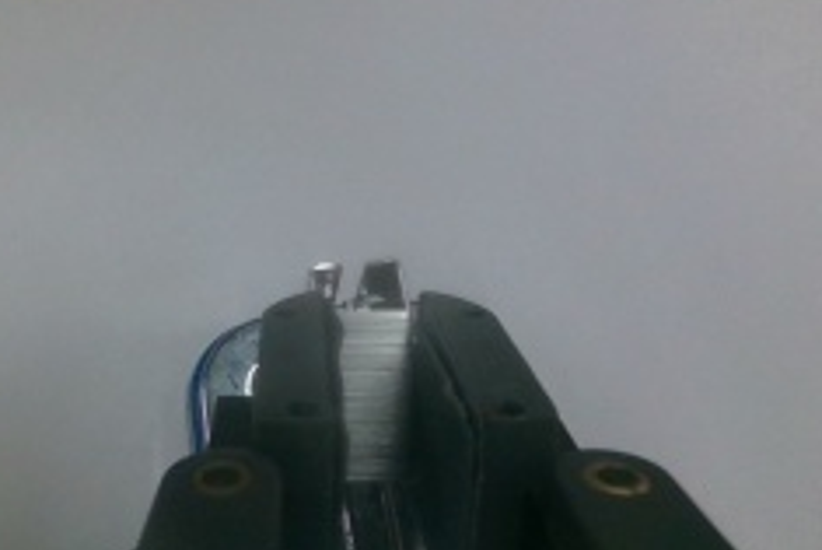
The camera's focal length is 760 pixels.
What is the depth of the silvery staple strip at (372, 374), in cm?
9.8
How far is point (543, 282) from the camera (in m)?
0.163
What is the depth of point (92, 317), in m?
0.156
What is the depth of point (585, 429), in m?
0.150
